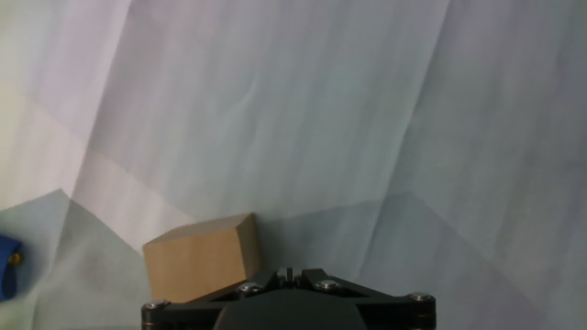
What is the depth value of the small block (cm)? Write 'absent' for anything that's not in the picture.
23.5 cm
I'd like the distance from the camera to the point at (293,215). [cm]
30.4 cm
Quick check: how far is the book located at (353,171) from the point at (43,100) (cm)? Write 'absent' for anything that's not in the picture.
absent
